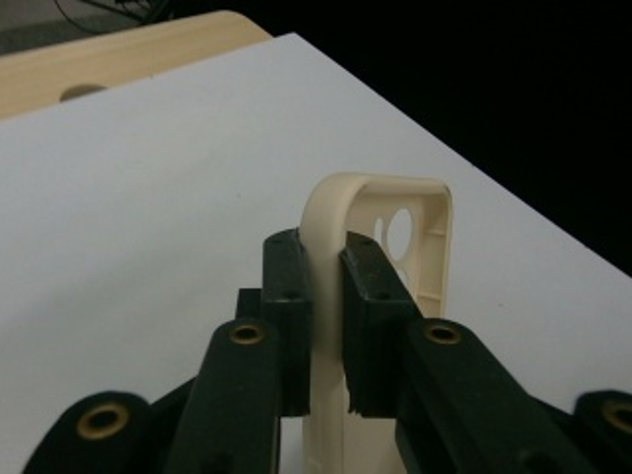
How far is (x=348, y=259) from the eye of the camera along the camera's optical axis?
9.5cm

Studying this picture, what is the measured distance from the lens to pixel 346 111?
417 millimetres

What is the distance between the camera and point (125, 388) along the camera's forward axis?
0.212 metres

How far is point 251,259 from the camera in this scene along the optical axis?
0.285 meters

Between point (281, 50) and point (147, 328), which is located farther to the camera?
point (281, 50)

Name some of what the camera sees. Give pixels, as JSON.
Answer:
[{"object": "case", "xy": [378, 212]}]

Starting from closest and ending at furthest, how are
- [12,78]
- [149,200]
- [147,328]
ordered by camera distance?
[147,328] < [149,200] < [12,78]

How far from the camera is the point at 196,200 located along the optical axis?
298mm

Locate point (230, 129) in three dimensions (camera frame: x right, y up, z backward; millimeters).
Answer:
(-72, 89, -351)

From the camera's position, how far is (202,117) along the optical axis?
0.349 m

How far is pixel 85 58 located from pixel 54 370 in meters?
0.301

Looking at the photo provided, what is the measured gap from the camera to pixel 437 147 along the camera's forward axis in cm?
42.8

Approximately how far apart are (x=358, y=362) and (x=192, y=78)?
1.178 ft

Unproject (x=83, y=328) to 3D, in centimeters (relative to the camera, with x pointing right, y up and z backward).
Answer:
(-12.6, -5.0, -22.2)

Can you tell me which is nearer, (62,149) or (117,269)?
(117,269)

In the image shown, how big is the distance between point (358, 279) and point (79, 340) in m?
0.193

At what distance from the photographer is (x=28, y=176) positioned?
0.264 metres

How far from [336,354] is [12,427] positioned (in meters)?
0.180
